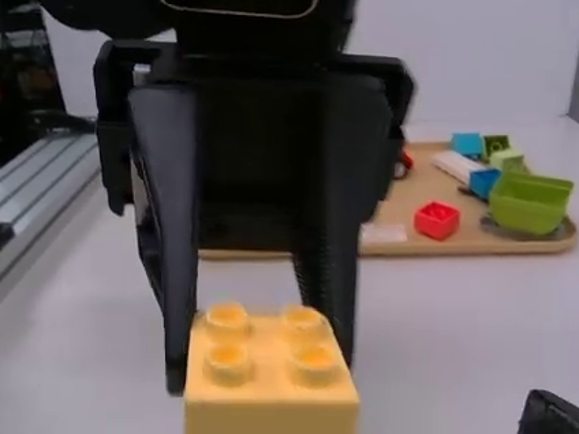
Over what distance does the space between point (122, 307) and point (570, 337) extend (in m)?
0.359

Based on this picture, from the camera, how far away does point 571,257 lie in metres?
0.493

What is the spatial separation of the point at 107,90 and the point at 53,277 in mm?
402

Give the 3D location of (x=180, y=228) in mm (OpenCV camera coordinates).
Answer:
(-27, 3, 129)

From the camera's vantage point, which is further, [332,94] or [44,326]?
[44,326]

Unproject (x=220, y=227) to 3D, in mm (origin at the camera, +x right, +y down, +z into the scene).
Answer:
(-24, 4, 185)

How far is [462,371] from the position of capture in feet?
1.238

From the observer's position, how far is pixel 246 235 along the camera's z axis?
18.8cm

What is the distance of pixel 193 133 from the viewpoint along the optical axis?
143mm

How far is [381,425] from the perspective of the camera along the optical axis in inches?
13.38

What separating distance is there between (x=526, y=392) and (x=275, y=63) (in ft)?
0.977

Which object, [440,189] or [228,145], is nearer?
[228,145]

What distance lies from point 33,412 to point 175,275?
0.307m

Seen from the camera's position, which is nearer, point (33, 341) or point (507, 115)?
point (33, 341)

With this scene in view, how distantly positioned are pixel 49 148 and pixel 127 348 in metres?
0.458

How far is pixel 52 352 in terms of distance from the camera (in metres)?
0.415

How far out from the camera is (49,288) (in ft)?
1.630

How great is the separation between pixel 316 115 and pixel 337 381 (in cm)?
8.7

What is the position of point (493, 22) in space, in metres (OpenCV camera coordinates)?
(0.286, -0.274, 0.777)

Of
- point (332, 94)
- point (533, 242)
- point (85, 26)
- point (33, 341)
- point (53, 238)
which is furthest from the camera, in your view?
point (53, 238)

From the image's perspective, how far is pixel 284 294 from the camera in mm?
467

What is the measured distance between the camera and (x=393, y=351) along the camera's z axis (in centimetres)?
39.9

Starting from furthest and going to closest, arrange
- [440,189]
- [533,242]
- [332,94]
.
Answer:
[440,189] → [533,242] → [332,94]
